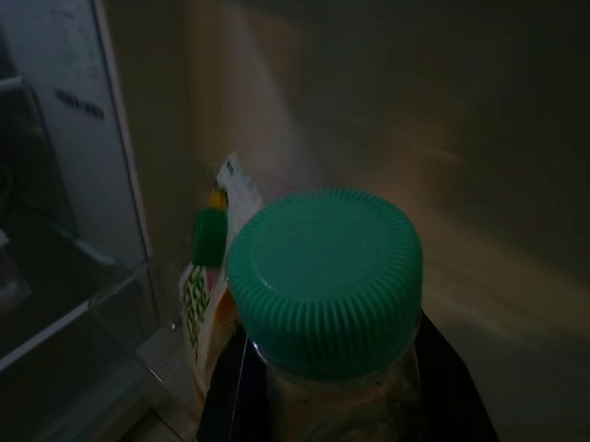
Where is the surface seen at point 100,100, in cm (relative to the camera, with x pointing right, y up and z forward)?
(-15.4, 9.1, 29.0)

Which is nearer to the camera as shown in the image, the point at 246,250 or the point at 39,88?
the point at 246,250

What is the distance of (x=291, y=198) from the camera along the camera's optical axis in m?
0.07

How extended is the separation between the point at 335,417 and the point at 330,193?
0.04 meters

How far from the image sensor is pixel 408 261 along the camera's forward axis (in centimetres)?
6.1

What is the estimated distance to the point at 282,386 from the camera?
0.07 metres

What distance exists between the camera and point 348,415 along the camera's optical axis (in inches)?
2.49

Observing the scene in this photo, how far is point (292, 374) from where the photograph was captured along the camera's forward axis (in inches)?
2.42

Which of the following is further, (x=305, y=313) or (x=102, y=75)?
(x=102, y=75)

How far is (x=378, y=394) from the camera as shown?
0.209 ft

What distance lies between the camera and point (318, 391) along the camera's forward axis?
6.2 centimetres

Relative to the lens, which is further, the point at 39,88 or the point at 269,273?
the point at 39,88

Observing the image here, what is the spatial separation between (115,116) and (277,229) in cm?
27.2

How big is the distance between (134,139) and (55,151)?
0.14 m

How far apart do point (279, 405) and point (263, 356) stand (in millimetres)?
10

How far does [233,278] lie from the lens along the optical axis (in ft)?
0.21

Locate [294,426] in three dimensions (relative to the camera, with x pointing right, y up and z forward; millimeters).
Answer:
(0, -38, 66)

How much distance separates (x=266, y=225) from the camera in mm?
68

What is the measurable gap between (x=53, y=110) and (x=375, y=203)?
1.198 ft

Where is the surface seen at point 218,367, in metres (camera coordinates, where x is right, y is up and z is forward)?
(-0.015, -0.029, 0.071)
